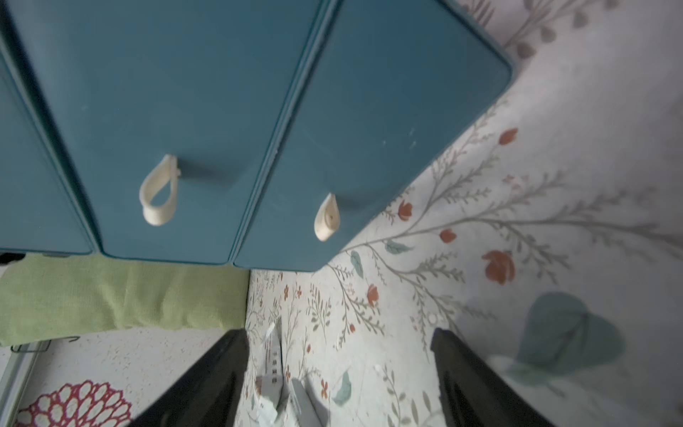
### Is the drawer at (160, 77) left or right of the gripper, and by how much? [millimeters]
Left: 57 mm.

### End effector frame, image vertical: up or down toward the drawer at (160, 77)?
Up.

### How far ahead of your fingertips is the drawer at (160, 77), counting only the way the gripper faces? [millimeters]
20 mm.

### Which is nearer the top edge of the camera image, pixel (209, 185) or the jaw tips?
Pixel (209, 185).

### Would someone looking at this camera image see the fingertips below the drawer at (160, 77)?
Yes.

